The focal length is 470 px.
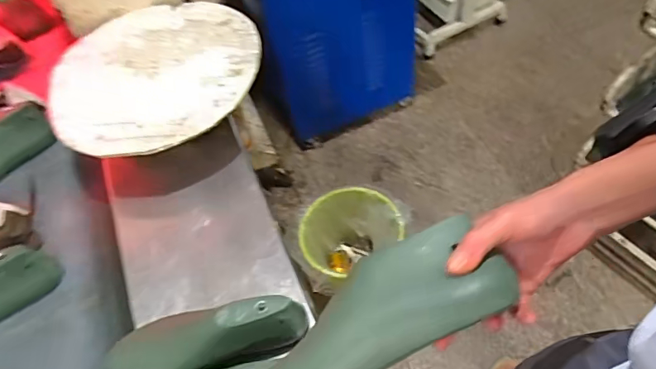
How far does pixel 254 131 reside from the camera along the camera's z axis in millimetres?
1500

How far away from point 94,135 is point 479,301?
2.176 ft

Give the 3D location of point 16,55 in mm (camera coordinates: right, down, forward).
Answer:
(-670, -275, 1066)

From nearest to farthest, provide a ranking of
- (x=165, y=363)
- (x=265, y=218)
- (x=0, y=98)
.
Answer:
1. (x=165, y=363)
2. (x=265, y=218)
3. (x=0, y=98)

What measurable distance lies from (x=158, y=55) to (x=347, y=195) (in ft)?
1.901

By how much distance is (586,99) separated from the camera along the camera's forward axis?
162.3 centimetres

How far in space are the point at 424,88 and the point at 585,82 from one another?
1.865 ft

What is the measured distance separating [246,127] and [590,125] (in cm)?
112.6

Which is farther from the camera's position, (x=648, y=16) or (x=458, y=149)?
(x=458, y=149)

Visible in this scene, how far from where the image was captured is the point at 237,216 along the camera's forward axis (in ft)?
2.533

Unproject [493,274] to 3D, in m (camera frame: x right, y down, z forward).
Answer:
(0.127, 0.069, 0.349)

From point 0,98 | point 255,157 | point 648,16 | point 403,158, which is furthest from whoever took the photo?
point 403,158

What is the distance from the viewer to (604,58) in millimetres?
1760

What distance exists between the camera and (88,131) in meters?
0.773

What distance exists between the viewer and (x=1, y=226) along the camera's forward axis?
776mm

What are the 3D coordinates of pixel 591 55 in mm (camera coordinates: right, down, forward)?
(997, -479, 1774)

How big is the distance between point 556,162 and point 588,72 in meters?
0.431

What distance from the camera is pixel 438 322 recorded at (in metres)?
0.352

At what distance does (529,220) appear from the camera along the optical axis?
0.354 m

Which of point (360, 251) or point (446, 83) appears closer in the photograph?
point (360, 251)

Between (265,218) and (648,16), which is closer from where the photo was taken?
(265,218)

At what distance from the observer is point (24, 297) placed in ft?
2.361

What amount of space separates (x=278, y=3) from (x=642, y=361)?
1.201 m
